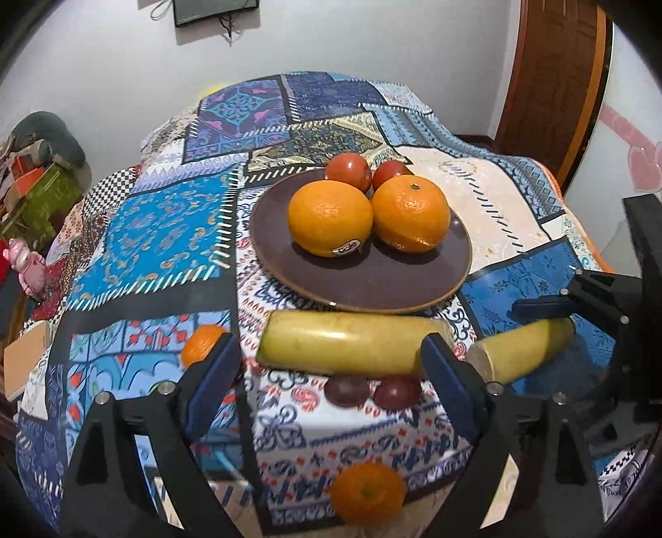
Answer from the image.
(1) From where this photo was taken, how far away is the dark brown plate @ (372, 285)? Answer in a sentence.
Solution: The depth of the dark brown plate @ (372, 285) is 18.2 centimeters.
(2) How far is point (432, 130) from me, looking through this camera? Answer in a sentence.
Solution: The camera sees point (432, 130) at a depth of 46.1 centimeters.
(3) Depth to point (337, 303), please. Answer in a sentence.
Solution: In camera coordinates, point (337, 303) has a depth of 15.3 centimeters.
